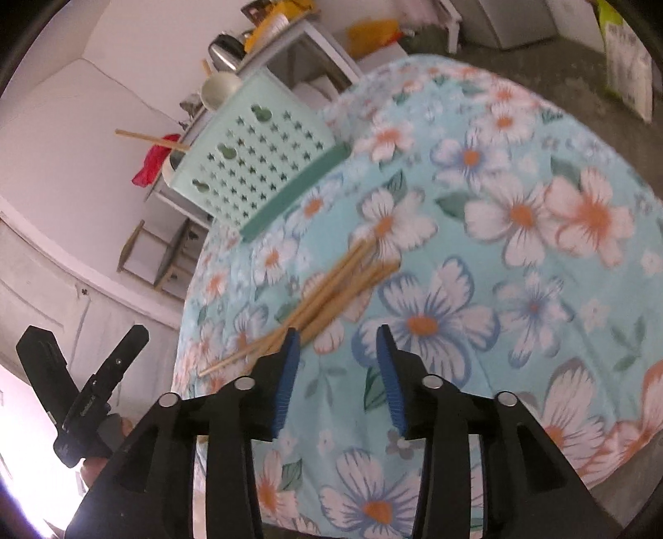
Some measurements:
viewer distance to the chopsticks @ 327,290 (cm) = 17.2
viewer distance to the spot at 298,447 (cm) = 13.1
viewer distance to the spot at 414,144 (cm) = 19.7
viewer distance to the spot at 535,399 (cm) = 7.3
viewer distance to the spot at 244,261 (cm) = 29.5
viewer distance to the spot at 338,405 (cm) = 13.0
